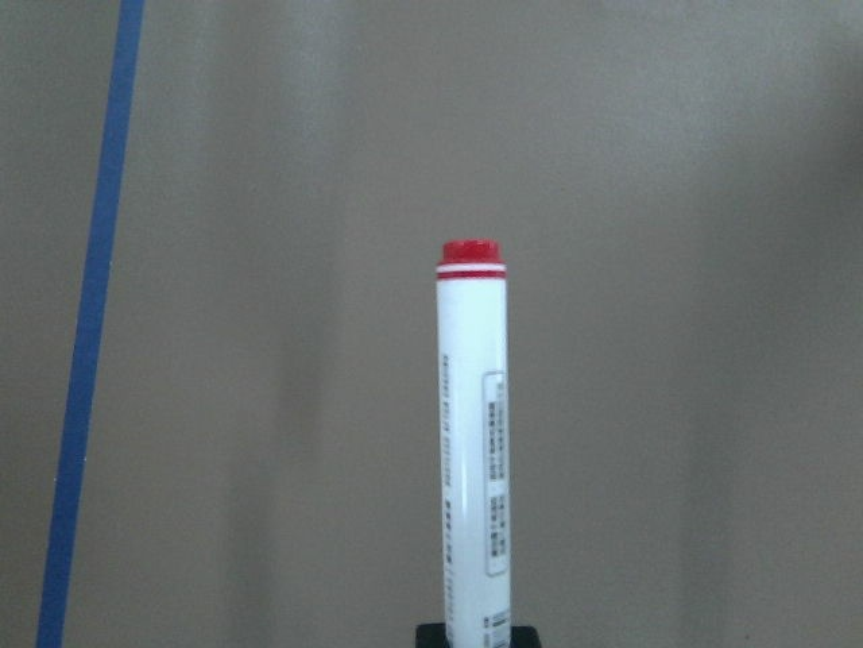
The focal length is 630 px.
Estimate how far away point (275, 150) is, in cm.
26.1
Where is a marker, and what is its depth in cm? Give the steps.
Location: (472, 270)
Opposite edges: (441, 444), (507, 443)
Size in the image = √((507 − 441)² + (444 − 443)²) = 66 px
Real size ≈ 1.3 cm
Depth = focal length × real size ÷ size in the image = 630 × 1.3 ÷ 66 = 12.4 cm
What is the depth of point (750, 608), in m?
0.269
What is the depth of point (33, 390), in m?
0.250
